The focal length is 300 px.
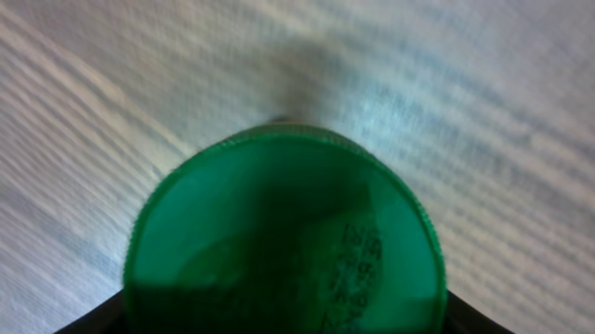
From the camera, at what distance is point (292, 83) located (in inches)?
5.33

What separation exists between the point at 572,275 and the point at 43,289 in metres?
0.27

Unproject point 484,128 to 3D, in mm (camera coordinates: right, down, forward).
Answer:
(86, -17, 136)

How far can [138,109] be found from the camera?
0.14 m

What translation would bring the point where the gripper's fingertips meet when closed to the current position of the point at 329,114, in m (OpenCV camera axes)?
(0.016, -0.058, 0.042)

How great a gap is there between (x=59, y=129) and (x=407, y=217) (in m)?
0.16

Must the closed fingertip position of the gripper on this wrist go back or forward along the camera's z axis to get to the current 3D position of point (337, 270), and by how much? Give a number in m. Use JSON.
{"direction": "back", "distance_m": 0.031}

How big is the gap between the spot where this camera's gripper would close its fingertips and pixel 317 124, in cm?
6.9

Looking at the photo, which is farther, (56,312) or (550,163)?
(56,312)

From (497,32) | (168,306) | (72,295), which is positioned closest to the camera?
(168,306)

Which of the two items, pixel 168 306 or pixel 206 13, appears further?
pixel 206 13

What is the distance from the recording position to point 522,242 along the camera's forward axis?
0.14 meters

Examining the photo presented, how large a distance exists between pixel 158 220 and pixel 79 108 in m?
0.11

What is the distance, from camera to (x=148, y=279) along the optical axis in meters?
0.07

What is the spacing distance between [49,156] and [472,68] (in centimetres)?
20.1

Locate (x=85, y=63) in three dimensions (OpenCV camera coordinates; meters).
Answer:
(-0.096, -0.047, 0.137)

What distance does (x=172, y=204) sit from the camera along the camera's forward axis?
0.07 m

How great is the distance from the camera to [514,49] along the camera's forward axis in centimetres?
13.0

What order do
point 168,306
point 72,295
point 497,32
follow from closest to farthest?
point 168,306
point 497,32
point 72,295

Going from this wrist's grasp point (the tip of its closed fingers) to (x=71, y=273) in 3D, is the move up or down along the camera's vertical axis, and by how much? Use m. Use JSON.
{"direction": "down", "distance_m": 0.021}

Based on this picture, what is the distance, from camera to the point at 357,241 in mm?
64

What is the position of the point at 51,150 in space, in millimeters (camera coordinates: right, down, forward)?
(-117, -7, 144)

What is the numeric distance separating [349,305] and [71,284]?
0.16 metres

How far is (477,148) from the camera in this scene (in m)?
0.14

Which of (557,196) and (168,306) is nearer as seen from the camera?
(168,306)

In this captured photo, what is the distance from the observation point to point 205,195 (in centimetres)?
6.6

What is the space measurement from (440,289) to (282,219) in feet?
0.12
